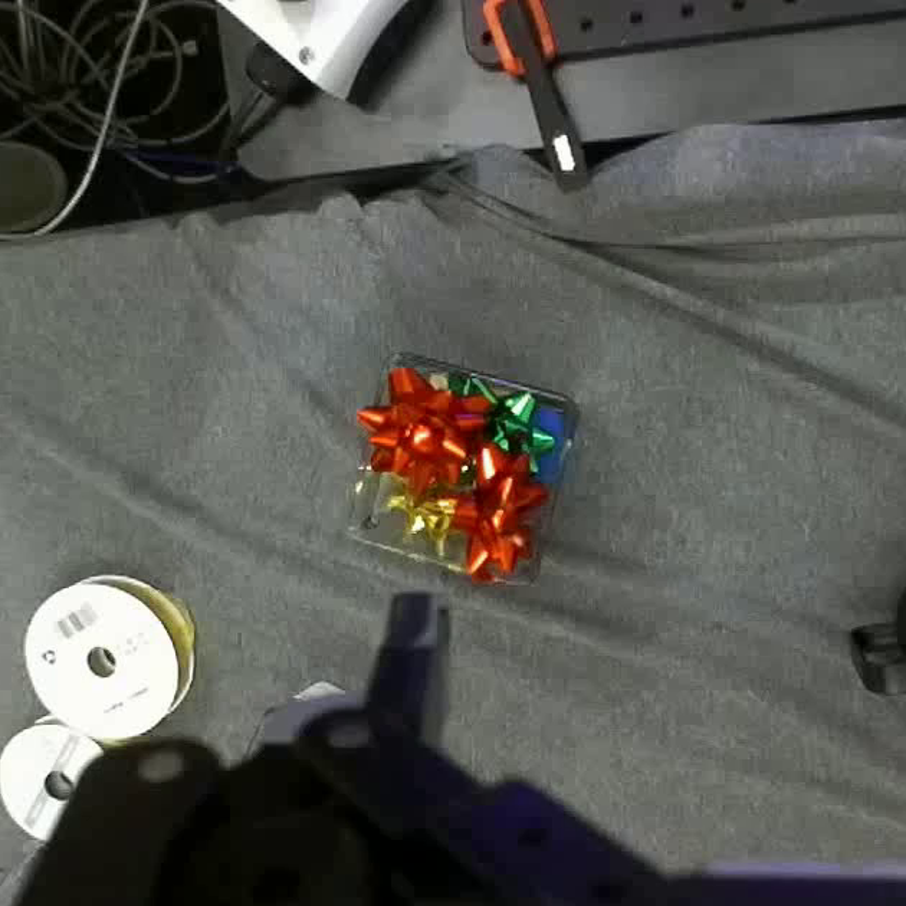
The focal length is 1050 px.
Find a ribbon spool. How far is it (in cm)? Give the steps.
Location: (110, 642)
Opposite edges: (32, 618), (186, 695)
Apparent size = sqrt((186 - 32)^2 + (695 - 618)^2) = 172 px
Physical size ≈ 11.3 cm
Depth = focal length * physical size / apparent size = 1050 * 11.3 / 172 = 69.0 cm
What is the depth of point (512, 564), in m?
0.559
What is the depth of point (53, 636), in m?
0.683
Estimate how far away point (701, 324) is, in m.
0.591
